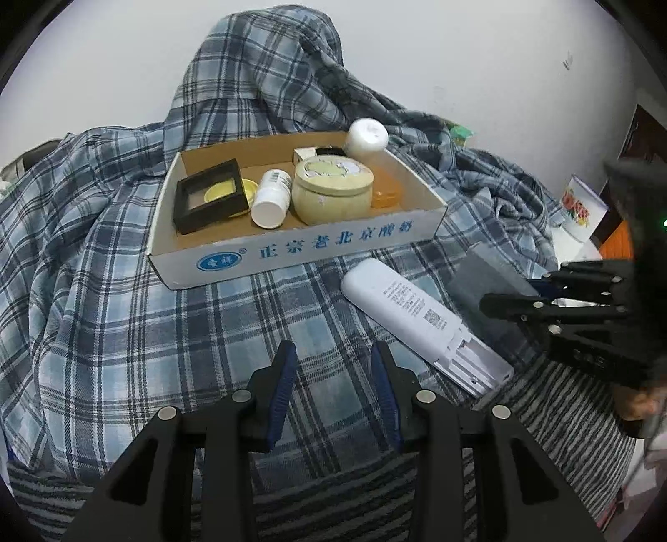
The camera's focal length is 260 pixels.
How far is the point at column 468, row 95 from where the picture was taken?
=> 49.8 centimeters
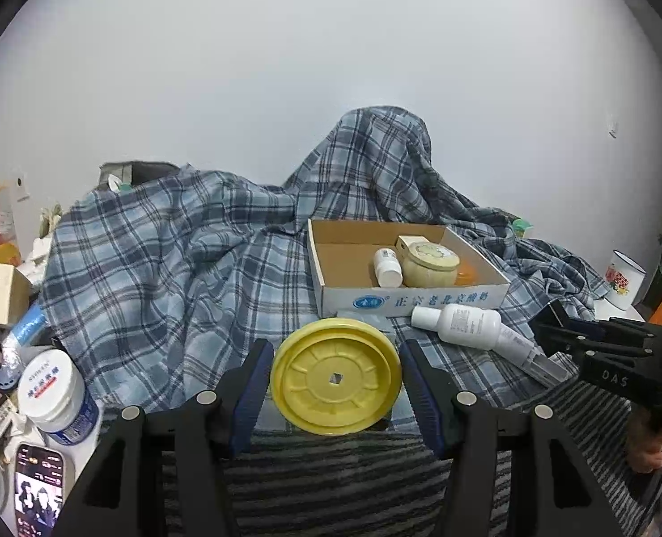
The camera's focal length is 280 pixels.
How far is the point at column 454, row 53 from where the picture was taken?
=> 44.9 centimeters
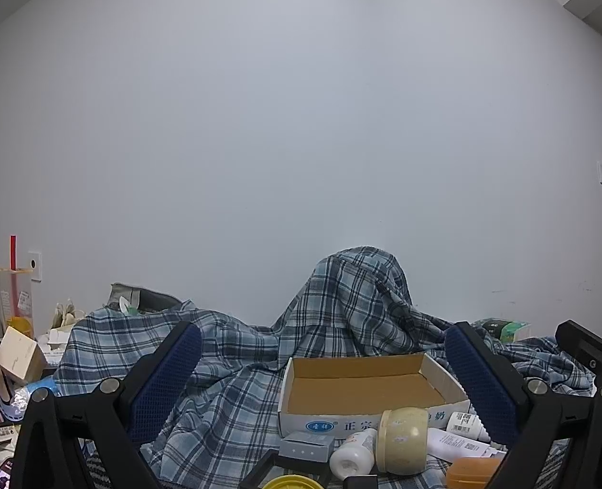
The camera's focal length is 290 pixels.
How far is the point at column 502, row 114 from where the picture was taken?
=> 68.8 centimeters
